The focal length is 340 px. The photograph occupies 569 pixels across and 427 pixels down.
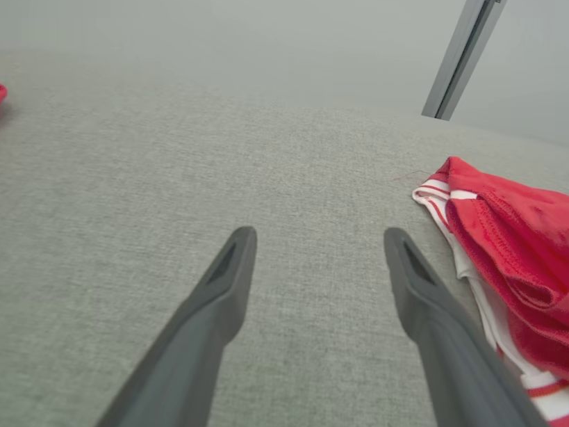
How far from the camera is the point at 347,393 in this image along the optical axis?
139 mm

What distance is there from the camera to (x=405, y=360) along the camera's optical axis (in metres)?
0.150

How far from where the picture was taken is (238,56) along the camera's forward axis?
0.665 metres

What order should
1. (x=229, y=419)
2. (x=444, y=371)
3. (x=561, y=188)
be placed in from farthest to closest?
1. (x=561, y=188)
2. (x=229, y=419)
3. (x=444, y=371)

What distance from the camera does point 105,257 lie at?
0.179 m

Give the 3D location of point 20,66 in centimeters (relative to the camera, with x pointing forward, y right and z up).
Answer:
(34.1, -24.5, 13.7)

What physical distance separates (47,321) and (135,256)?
0.044 metres

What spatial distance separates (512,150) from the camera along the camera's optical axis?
318 millimetres

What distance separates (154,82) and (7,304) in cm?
24.5

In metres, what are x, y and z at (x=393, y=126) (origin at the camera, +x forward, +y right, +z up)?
(0.325, 0.107, 0.086)

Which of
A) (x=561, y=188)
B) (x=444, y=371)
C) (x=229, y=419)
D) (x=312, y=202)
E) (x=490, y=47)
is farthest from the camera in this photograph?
(x=490, y=47)

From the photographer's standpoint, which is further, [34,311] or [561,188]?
[561,188]

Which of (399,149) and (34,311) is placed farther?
(399,149)

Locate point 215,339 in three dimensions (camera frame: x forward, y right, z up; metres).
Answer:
(0.078, -0.015, -0.028)

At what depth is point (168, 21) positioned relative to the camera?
649 mm

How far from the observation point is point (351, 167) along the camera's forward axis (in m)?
0.255

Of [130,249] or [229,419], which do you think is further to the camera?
[130,249]

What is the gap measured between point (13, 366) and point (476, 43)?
730 mm

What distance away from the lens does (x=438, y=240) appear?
0.674 feet

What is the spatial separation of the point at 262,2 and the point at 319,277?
1.911 ft

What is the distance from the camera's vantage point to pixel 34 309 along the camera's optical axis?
0.157 m

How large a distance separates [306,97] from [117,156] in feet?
0.634

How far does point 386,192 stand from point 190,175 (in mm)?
133
